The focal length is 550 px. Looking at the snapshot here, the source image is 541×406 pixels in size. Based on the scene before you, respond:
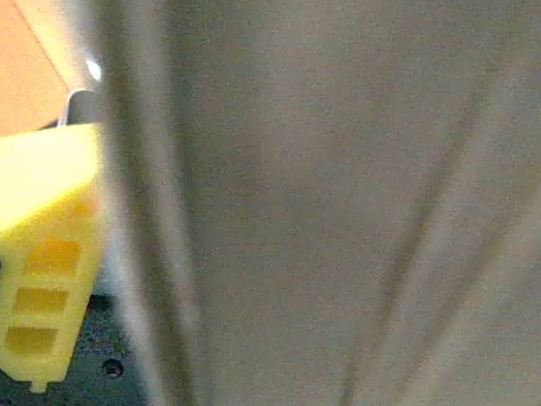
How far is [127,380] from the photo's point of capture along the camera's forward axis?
0.162 metres

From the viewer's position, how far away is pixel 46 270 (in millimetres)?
121

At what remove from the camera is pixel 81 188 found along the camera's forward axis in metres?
0.115

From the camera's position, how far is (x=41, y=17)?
5.900 ft

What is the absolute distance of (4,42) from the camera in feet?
5.667

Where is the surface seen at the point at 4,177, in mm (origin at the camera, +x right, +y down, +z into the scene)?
(-57, -5, 121)

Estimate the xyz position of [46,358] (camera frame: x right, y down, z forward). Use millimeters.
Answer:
(-54, 37, 131)

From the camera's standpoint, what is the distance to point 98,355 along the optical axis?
161 millimetres

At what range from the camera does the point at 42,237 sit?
0.117m

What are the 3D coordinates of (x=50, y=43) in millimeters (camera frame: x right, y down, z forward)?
(-680, -493, 1763)

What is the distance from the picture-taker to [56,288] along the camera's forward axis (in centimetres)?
12.4

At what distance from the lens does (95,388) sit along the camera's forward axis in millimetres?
156
